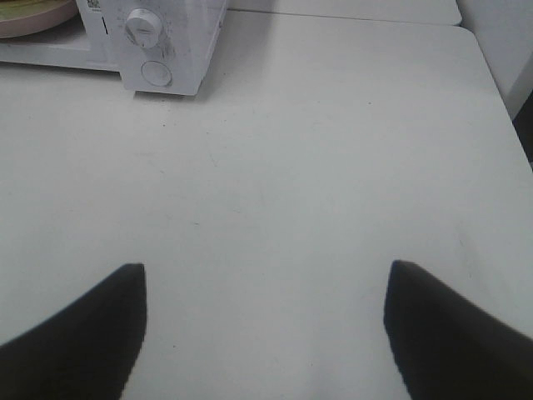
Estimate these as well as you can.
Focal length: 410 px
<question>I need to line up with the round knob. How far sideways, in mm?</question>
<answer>121 left</answer>
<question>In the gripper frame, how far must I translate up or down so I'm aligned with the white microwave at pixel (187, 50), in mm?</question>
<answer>45 up</answer>
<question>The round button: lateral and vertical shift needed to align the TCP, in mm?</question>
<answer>124 left and 16 up</answer>
